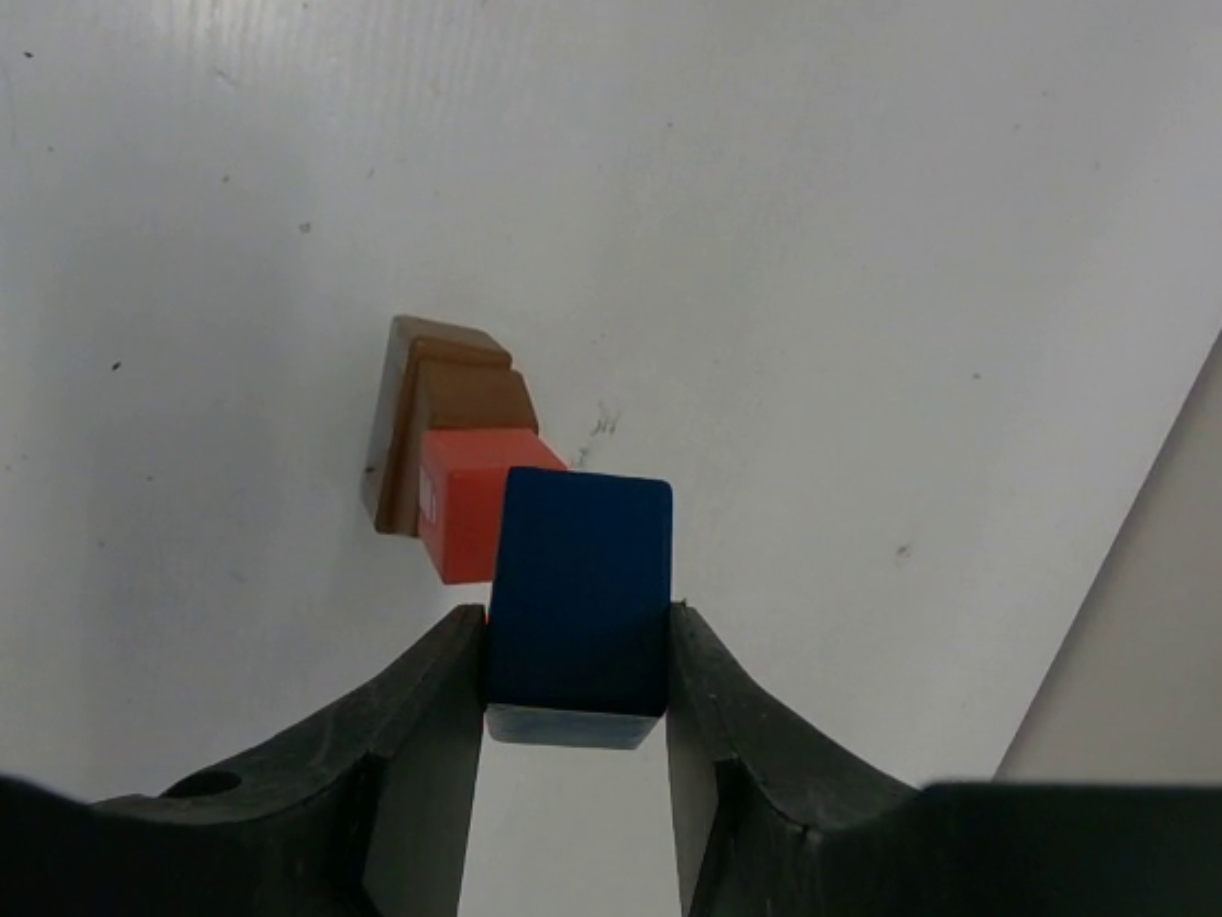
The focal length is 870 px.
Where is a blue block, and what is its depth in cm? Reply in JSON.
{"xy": [581, 590], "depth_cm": 14.1}
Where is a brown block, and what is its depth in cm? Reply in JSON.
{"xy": [420, 341], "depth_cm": 23.6}
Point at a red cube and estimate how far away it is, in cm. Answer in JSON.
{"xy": [464, 465], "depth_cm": 20.2}
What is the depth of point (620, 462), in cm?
31.0
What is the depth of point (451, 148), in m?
0.244
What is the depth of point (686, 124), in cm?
26.8
